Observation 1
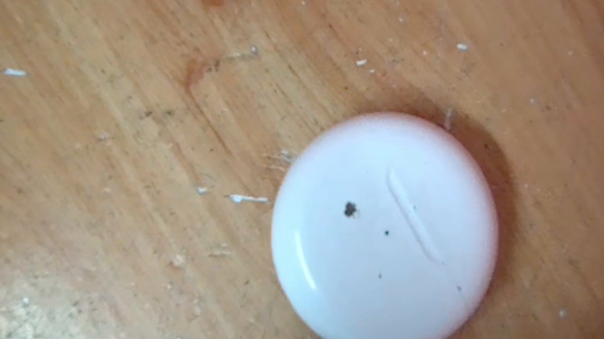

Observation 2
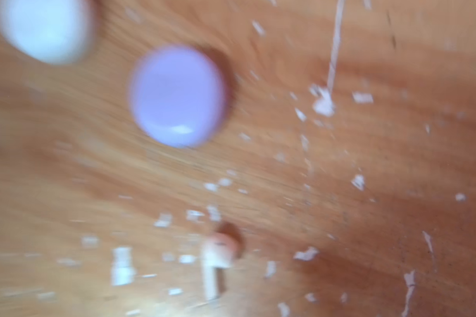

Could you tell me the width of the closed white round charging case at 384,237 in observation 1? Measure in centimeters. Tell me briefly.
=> That'd be about 4.9 centimeters.
